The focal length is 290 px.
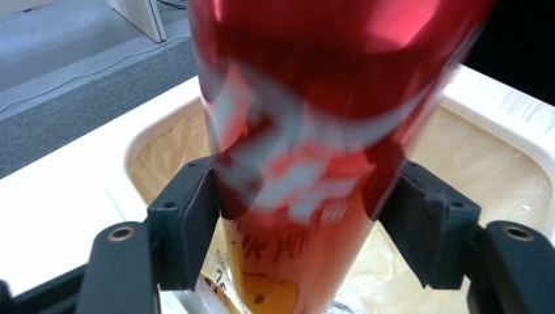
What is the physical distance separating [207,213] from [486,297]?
0.236ft

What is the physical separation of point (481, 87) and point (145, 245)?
0.449 m

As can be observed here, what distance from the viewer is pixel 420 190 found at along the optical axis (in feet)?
0.256

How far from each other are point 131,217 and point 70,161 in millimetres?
265

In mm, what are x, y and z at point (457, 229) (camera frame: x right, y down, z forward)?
(44, 18, 69)

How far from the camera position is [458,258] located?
0.071 m

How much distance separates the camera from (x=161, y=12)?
1.675m

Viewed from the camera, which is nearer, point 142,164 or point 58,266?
point 142,164

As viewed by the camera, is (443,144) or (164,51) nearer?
(443,144)

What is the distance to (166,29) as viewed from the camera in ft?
5.158

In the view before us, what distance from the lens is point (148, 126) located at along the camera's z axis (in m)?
0.123

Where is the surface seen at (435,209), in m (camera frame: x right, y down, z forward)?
(0.040, 0.013, 0.072)

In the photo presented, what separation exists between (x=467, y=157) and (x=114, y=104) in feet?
4.452

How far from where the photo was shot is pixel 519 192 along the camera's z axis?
0.141 meters

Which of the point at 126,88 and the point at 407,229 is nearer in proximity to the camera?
the point at 407,229

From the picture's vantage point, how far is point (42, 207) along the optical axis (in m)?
0.259

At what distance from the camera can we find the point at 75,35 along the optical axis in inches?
60.04
